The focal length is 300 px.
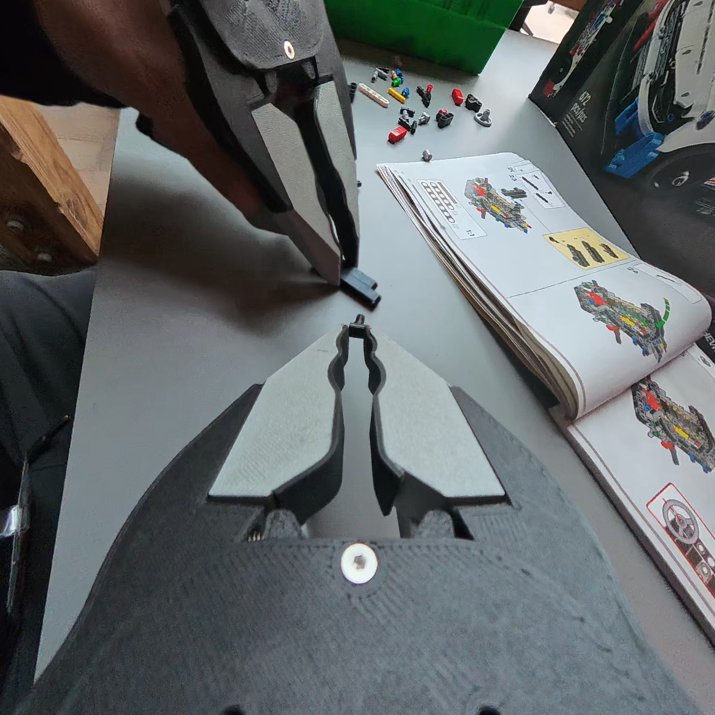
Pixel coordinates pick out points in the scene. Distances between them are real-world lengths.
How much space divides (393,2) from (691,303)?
0.448 meters

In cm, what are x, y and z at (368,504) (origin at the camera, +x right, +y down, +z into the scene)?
(0.6, 7.6, 15.6)

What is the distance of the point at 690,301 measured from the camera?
25.1cm

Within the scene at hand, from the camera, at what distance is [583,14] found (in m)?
0.357

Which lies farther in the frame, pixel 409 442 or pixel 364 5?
pixel 364 5

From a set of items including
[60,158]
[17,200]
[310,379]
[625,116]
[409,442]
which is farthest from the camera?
[60,158]

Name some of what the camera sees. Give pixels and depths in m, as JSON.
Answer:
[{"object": "wooden block", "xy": [42, 186], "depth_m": 0.677}, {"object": "green bin", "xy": [418, 35], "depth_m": 0.379}, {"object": "plain grey table", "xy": [201, 247], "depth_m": 0.199}]

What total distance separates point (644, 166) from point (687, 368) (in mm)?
222

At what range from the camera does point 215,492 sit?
0.212 feet

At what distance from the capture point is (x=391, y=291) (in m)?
0.221

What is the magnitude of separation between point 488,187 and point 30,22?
32.8cm

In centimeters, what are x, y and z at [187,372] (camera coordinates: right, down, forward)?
(-9.2, 0.8, 16.3)

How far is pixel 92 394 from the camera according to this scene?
148mm

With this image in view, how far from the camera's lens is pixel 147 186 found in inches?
8.26

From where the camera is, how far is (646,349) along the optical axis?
0.218 metres

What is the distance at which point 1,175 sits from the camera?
0.638 m

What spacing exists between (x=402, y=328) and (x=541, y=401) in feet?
0.360

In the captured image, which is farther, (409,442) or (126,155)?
(126,155)
